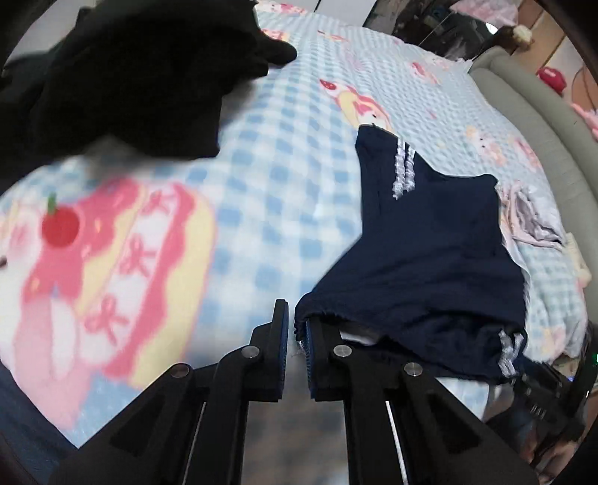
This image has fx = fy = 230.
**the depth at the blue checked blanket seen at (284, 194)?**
18.1 cm

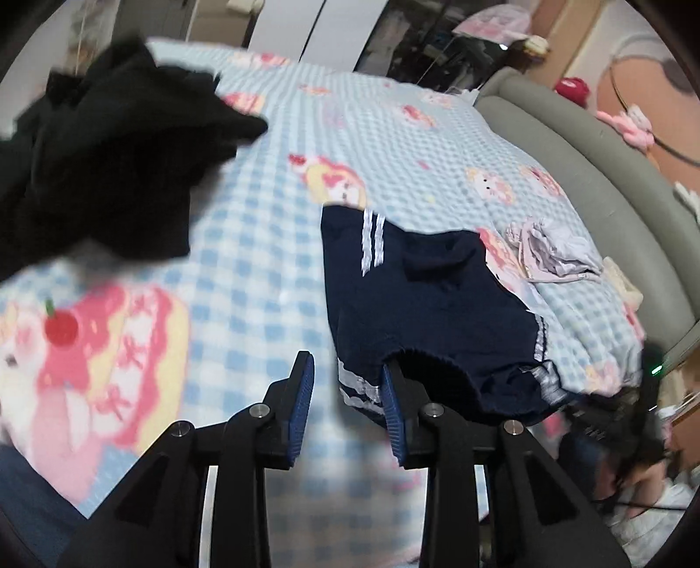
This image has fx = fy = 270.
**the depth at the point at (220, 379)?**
15.9 cm

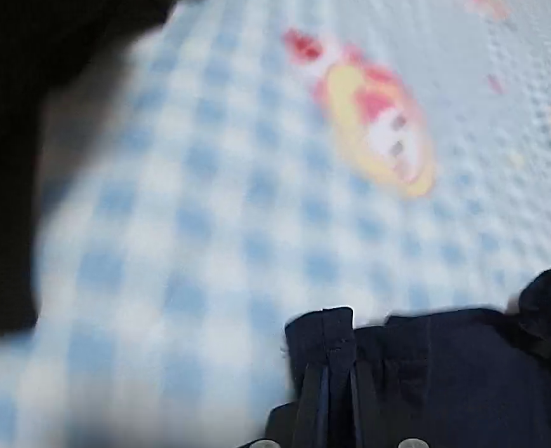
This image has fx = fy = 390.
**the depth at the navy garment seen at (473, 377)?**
16.3 cm

